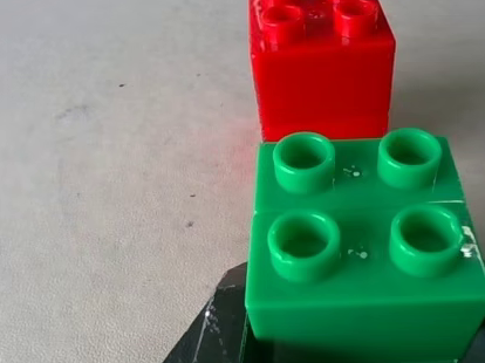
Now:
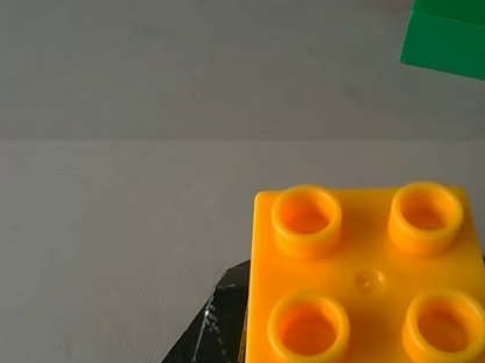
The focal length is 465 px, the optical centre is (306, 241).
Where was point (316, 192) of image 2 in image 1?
moved
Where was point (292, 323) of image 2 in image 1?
moved
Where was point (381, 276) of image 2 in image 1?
moved
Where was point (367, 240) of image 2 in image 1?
moved
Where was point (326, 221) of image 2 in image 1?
moved
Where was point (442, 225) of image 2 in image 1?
moved
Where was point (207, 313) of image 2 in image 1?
on the gripper
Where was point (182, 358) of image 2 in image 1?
on the gripper
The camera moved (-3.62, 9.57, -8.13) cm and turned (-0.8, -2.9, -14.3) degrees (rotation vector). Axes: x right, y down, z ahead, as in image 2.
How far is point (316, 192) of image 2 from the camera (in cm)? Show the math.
Same point in image 1: it moved, so can't triangulate
Estimated depth: about 7.5 cm
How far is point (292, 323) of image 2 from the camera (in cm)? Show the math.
Same point in image 1: it moved, so can't triangulate
Estimated depth: about 6.2 cm
